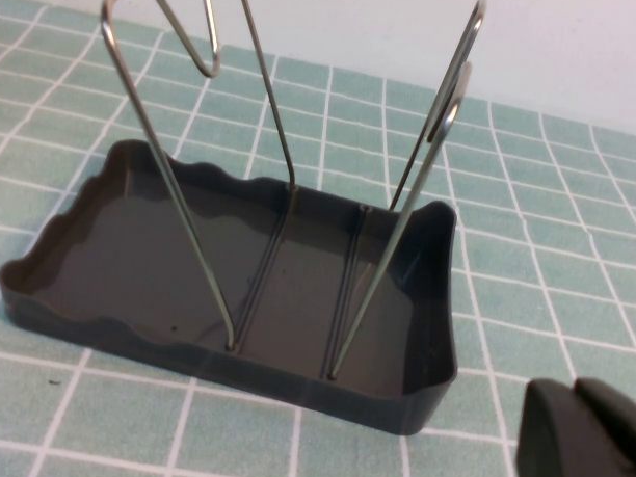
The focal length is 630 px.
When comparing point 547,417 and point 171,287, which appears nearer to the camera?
point 547,417

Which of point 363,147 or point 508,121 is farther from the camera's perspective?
point 508,121

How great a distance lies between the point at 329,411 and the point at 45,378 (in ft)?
0.436

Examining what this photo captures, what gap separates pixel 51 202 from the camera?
0.377m

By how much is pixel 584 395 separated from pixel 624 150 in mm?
610

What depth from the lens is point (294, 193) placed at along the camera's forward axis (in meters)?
0.415

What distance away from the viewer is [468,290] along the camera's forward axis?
0.414 m

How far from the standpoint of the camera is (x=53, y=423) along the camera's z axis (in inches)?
10.72

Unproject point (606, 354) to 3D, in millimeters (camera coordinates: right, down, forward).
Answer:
(181, 73, 397)

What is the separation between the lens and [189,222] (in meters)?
0.252

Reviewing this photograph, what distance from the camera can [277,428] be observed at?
29.7cm

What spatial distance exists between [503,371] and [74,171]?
0.290 meters

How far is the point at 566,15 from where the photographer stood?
598mm

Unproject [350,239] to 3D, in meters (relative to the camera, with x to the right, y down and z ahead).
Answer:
(0.022, 0.001, 0.418)

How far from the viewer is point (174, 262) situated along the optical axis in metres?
0.362

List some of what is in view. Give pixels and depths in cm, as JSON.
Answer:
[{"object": "rack", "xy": [144, 329], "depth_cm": 29.6}]

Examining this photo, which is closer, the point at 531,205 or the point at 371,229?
the point at 371,229

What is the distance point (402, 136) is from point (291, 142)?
0.111 metres
